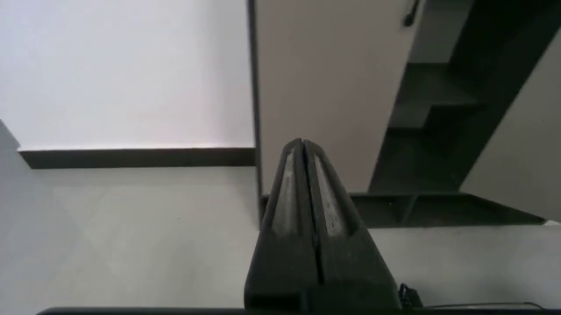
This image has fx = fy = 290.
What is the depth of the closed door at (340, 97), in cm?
38.0
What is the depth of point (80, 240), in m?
0.52
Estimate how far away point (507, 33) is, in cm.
40.8
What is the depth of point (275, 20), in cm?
30.2
